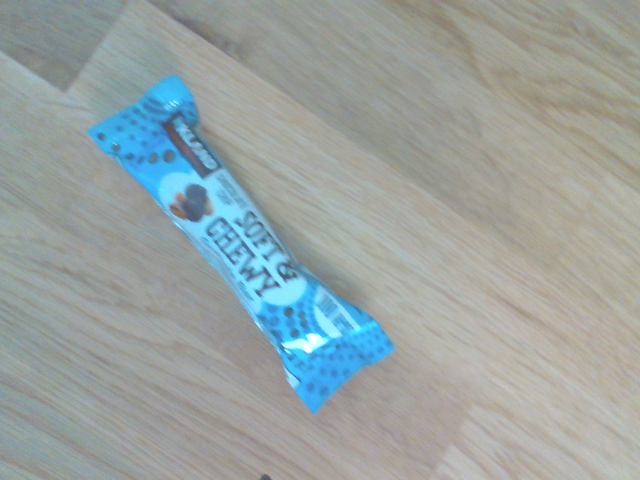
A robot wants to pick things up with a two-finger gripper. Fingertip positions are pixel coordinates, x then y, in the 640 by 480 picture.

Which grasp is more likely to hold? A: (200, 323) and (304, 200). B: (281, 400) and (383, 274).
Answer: A

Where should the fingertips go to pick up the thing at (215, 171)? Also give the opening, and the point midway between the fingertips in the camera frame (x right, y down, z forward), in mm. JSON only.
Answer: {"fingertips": [[190, 284], [291, 204]], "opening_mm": 50, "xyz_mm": [-31, 4, 238]}

